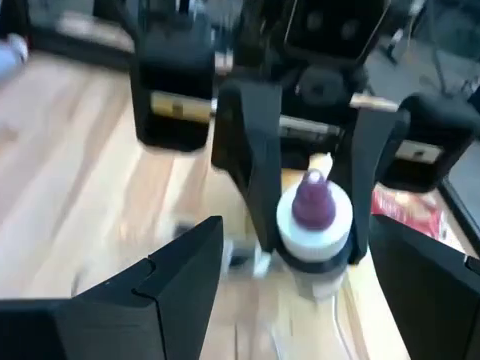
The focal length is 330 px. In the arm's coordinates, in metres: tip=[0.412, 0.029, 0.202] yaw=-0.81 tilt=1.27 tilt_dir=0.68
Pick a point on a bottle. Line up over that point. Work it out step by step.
Bottle: at (311, 225)
Going straight down, the gripper lands at: (304, 232)
Gap right in the image ≈ 0.002 m
Gap up in the image ≈ 0.002 m
Image right, in the arm's axes = (cos(yaw), sin(yaw)) = (cos(-0.81), sin(-0.81)) = (0.689, -0.724)
Image up, in the arm's axes = (-sin(yaw), cos(yaw)) = (0.724, 0.689)
Move = gap right * image right + gap up * image up = 0.002 * (0.689, -0.724) + 0.002 * (0.724, 0.689) = (0.003, 0.000) m
Goal = tip + move = (0.412, 0.029) + (0.003, 0.000) = (0.415, 0.029) m
Length of the move = sqrt(0.003^2 + 0.000^2) = 0.003 m
Lined up before the move (within 0.02 m)? 0.003 < 0.02, so yes
